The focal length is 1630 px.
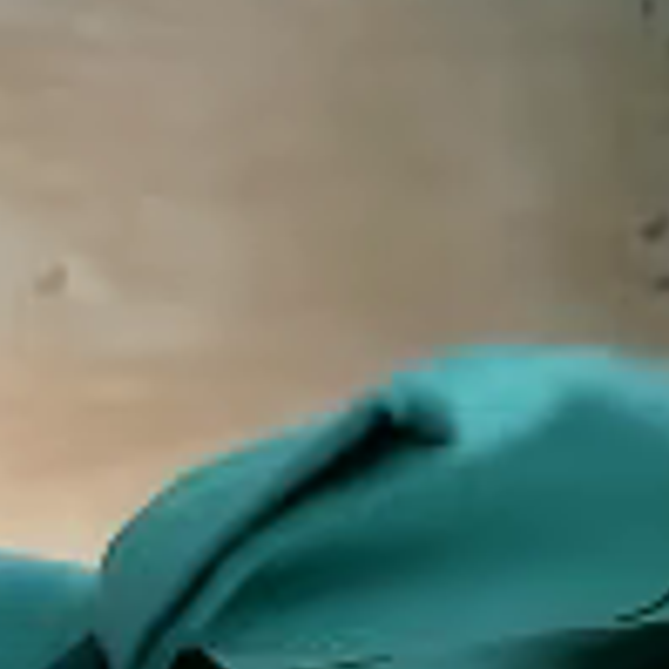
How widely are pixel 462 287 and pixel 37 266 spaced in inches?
7.76

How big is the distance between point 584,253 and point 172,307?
0.710 feet

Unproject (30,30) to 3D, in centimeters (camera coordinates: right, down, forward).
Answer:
(-13.0, -13.0, 69.4)

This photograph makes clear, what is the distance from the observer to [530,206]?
776 millimetres

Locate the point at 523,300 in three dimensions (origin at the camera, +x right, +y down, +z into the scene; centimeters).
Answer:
(8.4, -1.5, 74.6)

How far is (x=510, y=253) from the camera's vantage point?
2.481ft

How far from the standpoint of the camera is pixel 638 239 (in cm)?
79.8

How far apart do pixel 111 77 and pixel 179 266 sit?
0.307 ft

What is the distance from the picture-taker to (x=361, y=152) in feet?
2.44

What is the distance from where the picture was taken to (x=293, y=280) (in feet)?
2.27

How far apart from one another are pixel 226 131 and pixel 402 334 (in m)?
0.12

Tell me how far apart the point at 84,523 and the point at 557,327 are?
0.832 feet

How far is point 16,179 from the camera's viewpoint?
0.66 metres

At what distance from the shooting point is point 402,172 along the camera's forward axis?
2.460ft

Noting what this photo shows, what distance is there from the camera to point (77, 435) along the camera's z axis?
0.61 metres

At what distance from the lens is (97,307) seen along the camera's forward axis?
2.113 ft

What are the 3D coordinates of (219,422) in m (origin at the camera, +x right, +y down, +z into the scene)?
(-0.045, 0.035, 0.644)

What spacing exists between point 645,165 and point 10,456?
0.38 meters
